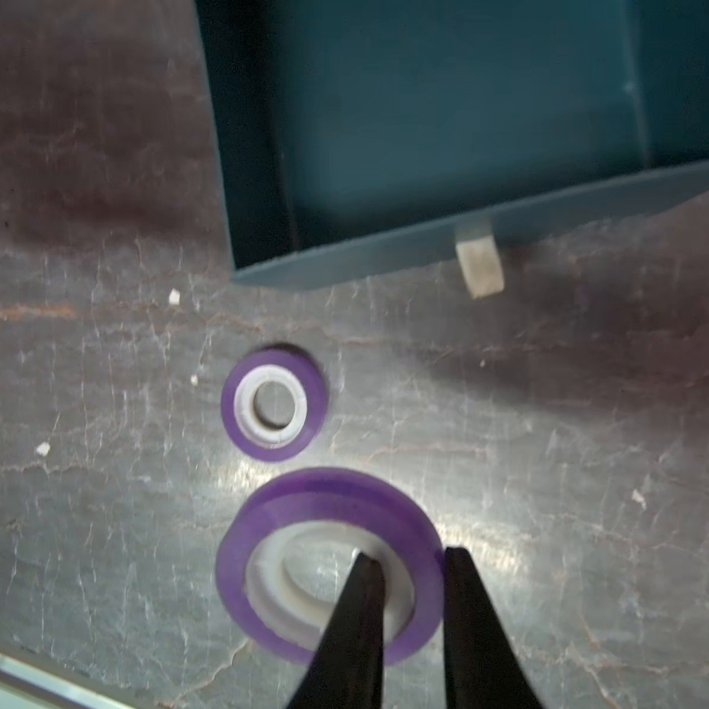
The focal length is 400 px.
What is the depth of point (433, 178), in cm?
19.9
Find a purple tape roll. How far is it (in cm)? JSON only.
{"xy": [277, 365], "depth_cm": 20.5}
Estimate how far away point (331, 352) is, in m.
0.210
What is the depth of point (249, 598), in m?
0.094
